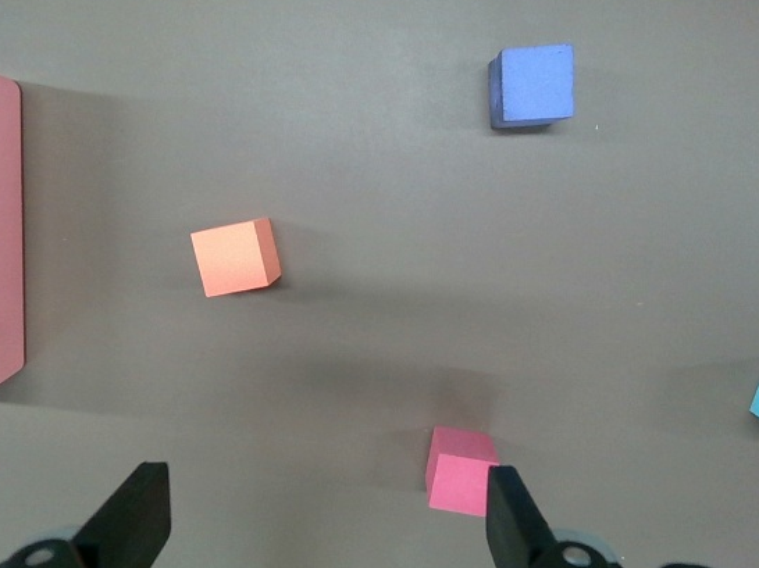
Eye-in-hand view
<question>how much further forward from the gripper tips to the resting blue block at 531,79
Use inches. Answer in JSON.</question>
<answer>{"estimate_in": 12}</answer>
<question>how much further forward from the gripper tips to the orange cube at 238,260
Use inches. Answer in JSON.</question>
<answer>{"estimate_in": 13}</answer>
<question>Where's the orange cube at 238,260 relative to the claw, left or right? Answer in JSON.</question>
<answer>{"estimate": "left"}</answer>
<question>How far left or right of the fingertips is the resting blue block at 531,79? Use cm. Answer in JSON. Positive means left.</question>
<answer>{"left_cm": -15}</answer>
